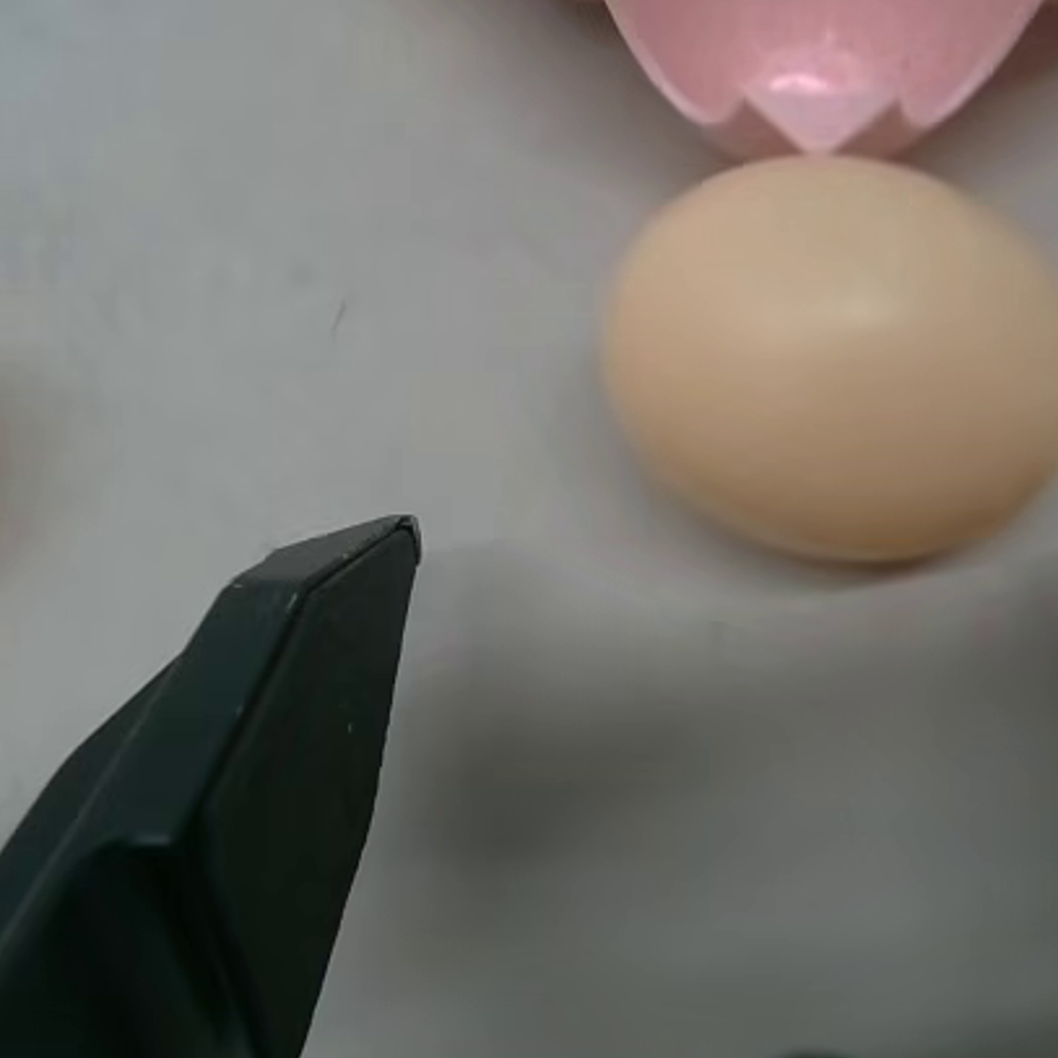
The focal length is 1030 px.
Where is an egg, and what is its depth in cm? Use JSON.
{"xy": [848, 365], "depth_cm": 8.9}
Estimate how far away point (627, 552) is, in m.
0.108
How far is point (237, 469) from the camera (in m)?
0.115
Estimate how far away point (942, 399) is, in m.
0.090
